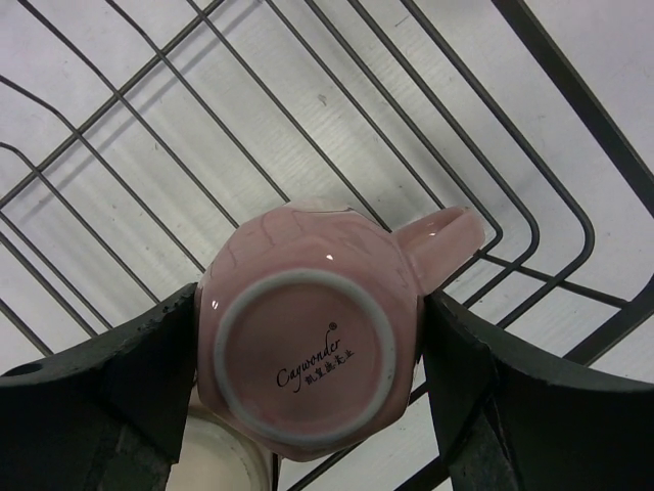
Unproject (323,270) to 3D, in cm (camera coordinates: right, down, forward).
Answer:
(-0.3, 0.6, 10.3)

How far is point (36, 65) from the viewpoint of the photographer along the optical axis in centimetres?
22.7

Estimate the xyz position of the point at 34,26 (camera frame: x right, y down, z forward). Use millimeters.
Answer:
(-170, -126, 224)

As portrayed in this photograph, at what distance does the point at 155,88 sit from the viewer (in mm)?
228

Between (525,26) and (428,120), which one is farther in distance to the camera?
(428,120)

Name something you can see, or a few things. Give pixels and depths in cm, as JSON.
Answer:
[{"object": "pink handled mug", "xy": [307, 338], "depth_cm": 10.7}, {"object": "cream cup", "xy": [220, 460], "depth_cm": 13.6}]

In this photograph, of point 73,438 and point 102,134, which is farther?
point 102,134

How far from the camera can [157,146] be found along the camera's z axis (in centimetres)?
23.1

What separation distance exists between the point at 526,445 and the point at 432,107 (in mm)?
200

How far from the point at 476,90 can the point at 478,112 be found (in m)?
0.01

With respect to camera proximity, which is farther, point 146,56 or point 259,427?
point 146,56

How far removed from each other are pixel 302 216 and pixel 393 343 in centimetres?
4.7

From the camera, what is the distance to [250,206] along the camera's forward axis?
0.23m

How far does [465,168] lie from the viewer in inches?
9.20

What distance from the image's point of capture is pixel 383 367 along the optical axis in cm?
10.7

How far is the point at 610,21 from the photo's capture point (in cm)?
22.7

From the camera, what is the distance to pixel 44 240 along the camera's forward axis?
237mm

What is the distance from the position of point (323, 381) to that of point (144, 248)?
0.17m
